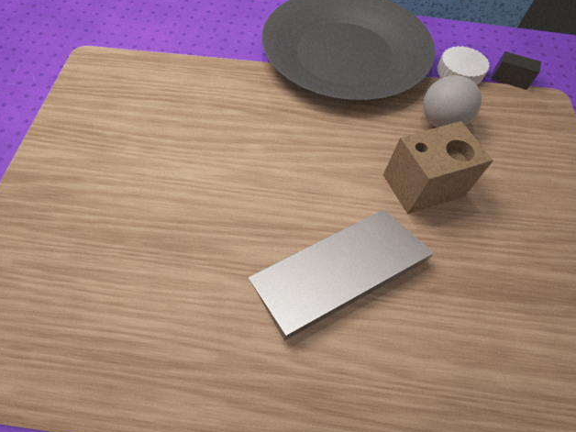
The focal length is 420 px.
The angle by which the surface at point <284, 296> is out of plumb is 74 degrees.
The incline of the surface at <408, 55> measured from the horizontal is 25 degrees.
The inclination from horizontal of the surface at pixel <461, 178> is 90 degrees.
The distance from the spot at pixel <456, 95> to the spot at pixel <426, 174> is 11.8cm.
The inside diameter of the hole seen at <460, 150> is 2.5cm.
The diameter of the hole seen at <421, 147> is 1.1cm.
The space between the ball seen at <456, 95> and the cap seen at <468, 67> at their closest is 3.8cm.
